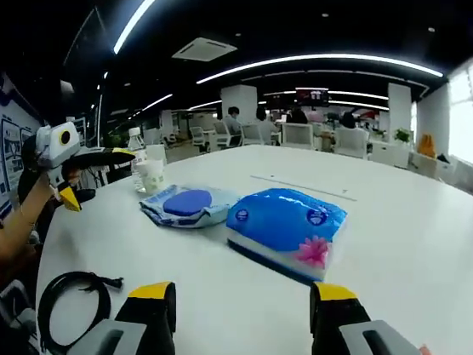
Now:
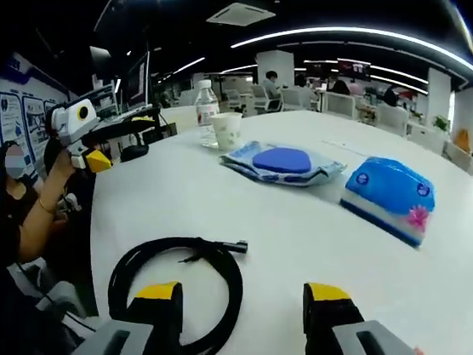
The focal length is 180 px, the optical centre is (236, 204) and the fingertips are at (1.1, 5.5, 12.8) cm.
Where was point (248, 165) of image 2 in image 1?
[156, 210]
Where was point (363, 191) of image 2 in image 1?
[244, 229]
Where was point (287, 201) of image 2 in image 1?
[178, 243]
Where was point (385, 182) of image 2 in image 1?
[267, 216]
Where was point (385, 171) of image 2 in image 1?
[269, 203]
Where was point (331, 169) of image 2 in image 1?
[217, 209]
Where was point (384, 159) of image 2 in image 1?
[275, 190]
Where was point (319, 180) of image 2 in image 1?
[207, 220]
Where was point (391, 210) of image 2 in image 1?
[276, 248]
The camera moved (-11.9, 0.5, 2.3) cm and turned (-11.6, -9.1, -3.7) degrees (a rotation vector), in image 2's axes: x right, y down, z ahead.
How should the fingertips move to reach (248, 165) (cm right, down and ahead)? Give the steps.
In image 1: (156, 210)
Lens distortion: too large to triangulate
Depth by eye: about 30.5 cm
Right of the camera = (x - centre x) * depth / focal length = (248 - 236) * 30.5 / 180 = 2.0 cm
Down from the camera = (y - centre y) * depth / focal length = (165 - 204) * 30.5 / 180 = -6.6 cm
Offset = (right, down, depth) - fingertips = (2.0, -6.6, 30.5) - (1.1, 5.5, 12.8) = (0.9, -12.1, 17.7) cm
Would the fingertips close on that exact spot? no
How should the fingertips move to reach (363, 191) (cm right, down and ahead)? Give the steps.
In image 1: (244, 229)
Lens distortion: too large to triangulate
Depth by eye: about 18.7 cm
Right of the camera: about 16.1 cm
Down from the camera: about -1.6 cm
Offset = (right, down, depth) - fingertips = (16.1, -1.6, 18.7) - (1.1, 5.5, 12.8) = (15.0, -7.1, 5.9) cm
Would the fingertips close on that exact spot? no
